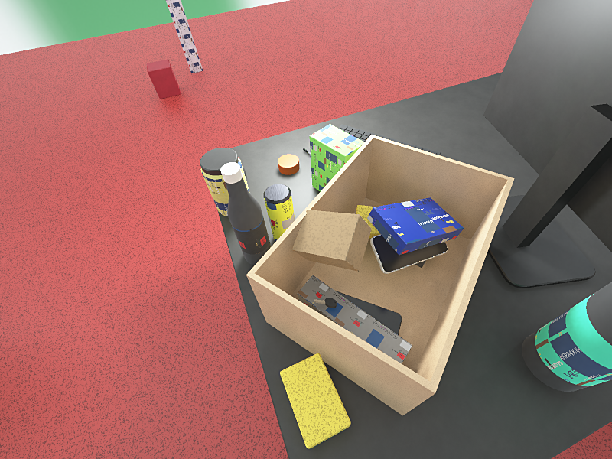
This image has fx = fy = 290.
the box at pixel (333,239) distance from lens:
421 mm.
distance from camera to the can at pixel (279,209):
553 mm.
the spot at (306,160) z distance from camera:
822 mm.
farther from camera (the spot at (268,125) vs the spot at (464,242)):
The spot at (268,125).
